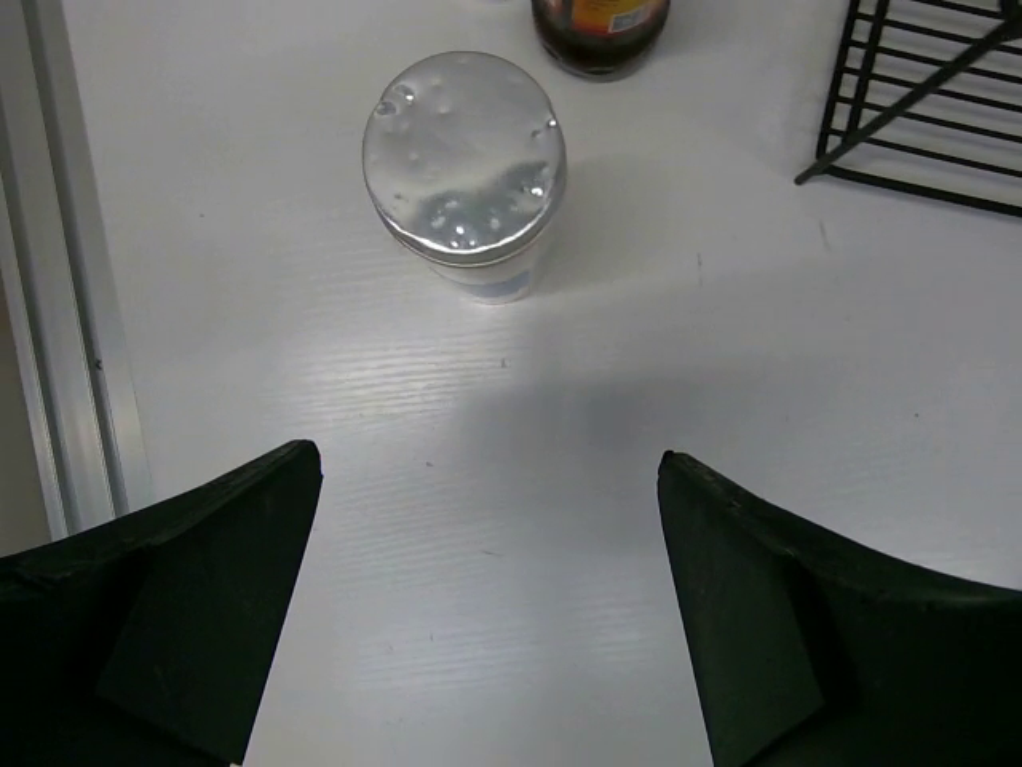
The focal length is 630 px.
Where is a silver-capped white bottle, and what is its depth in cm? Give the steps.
Position in the image: (463, 176)
Endpoints: (426, 258), (503, 59)
Apparent span = sqrt((503 - 426)**2 + (258 - 59)**2) = 213 px
True span ~ 5.6 cm
Depth = focal length * true span / apparent span = 630 * 5.6 / 213 = 16.6 cm
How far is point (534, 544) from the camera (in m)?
0.326
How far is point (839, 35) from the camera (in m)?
0.310
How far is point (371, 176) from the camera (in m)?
0.168
